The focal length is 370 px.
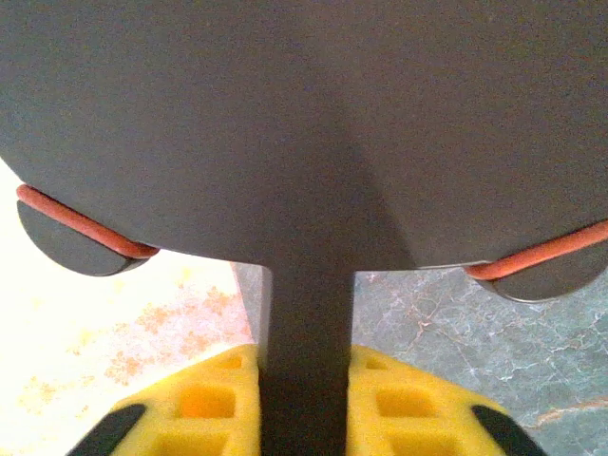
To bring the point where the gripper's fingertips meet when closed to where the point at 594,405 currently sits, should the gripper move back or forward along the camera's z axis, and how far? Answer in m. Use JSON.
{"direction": "forward", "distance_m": 0.118}

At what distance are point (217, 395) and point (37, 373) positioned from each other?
68.5cm

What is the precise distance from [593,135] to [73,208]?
0.316ft

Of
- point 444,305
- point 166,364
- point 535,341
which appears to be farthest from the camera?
point 166,364

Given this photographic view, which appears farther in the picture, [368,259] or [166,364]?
[166,364]

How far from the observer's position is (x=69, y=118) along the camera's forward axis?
6.7cm

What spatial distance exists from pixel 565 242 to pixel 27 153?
4.06 inches

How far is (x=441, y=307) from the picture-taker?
29.6 centimetres

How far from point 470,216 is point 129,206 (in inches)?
2.58

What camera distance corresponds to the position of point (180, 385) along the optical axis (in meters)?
0.071

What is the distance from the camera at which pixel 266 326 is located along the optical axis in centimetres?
7.7

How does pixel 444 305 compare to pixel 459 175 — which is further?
pixel 444 305

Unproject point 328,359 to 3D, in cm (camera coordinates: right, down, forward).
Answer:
(0.4, 2.8, 7.6)

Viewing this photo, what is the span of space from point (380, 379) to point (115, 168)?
65 mm

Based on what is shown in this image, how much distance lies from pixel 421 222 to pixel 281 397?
45mm

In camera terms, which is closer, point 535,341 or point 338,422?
point 338,422

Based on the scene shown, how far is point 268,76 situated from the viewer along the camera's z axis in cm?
6.0

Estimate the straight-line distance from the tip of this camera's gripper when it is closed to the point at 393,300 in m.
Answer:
0.264

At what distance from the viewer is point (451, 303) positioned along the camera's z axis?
0.939 feet

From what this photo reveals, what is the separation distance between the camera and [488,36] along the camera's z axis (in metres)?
0.054

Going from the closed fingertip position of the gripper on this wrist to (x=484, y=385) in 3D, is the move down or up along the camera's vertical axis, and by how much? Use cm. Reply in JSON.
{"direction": "down", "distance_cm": 8.3}

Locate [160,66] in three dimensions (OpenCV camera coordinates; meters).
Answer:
(-0.025, -0.026, 0.061)

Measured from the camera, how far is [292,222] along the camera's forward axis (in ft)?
0.237

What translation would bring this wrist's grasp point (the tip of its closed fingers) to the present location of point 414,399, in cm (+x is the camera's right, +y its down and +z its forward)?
(2.0, -0.1, -2.2)

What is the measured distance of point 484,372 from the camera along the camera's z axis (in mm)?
271

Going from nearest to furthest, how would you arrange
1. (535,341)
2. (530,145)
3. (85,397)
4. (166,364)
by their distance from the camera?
(530,145), (535,341), (85,397), (166,364)

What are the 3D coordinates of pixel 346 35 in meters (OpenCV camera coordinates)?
(0.006, -0.028, 0.055)
